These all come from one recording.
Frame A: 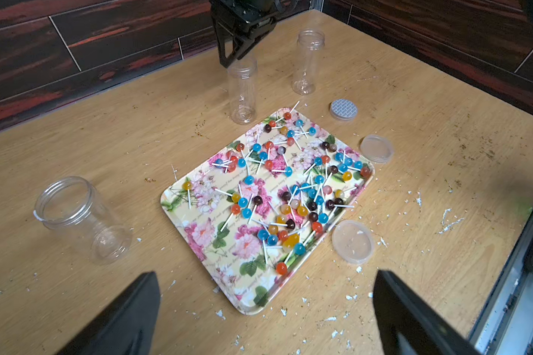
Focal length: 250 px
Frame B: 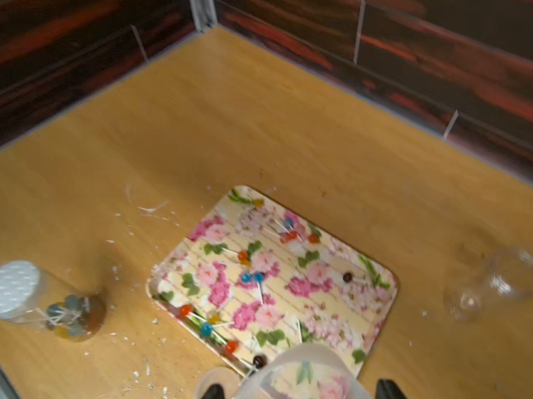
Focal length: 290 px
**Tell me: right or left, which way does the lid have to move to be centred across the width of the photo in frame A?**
left

